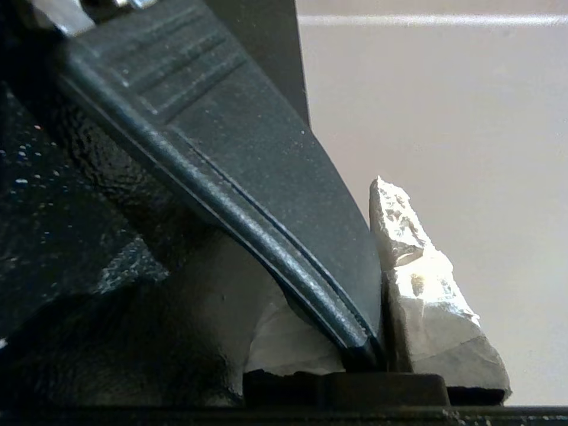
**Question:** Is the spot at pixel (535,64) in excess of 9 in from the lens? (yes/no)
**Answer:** yes

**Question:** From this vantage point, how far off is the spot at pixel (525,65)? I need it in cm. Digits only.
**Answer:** 39.9

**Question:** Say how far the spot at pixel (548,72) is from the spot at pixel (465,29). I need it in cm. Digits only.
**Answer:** 10.7

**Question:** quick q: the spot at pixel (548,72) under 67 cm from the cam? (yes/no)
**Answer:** yes

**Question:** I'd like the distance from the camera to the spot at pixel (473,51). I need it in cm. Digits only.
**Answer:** 41.6

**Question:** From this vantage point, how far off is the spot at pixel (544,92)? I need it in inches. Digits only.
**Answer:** 15.3

